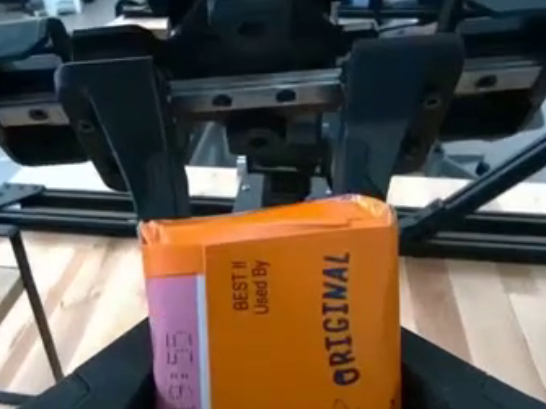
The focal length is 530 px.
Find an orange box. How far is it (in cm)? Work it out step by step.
Position in the image: (274, 279)
Opposite edges: (154, 368), (400, 361)
Apparent size = sqrt((400 - 154)**2 + (368 - 361)**2) = 246 px
Real size ~ 3.4 cm
Distance from the camera = focal length * real size / apparent size = 530 * 3.4 / 246 = 7.3 cm
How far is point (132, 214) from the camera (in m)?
0.66
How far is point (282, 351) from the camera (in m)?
0.07
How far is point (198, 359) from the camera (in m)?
0.07
